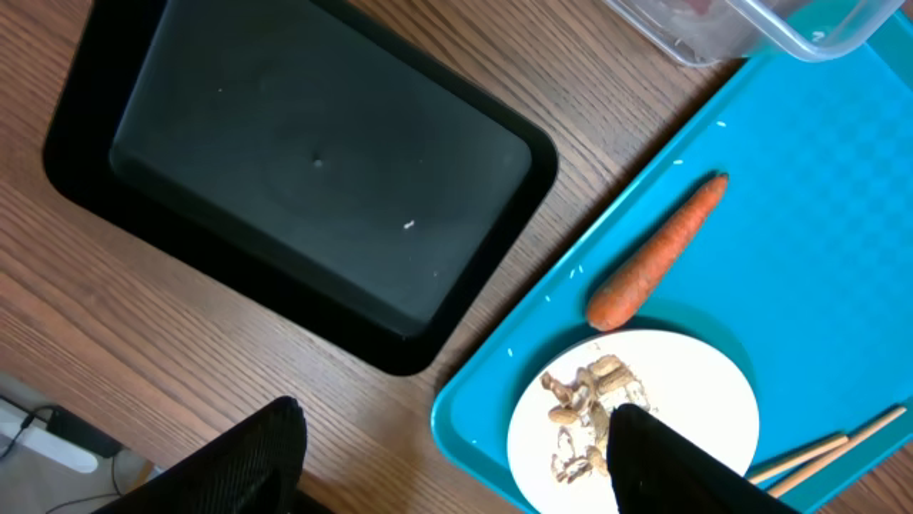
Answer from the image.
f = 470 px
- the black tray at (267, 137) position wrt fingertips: 12.6 centimeters to the left, 0.9 centimeters up, 23.9 centimeters forward.
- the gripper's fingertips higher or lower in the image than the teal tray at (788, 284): Lower.
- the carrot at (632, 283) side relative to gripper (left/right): Right.
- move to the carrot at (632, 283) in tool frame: 11.6 centimeters to the right, 7.8 centimeters down, 19.8 centimeters forward.
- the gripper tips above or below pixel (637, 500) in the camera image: Above.
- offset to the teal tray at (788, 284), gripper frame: 23.7 centimeters to the right, 9.0 centimeters down, 21.8 centimeters forward.
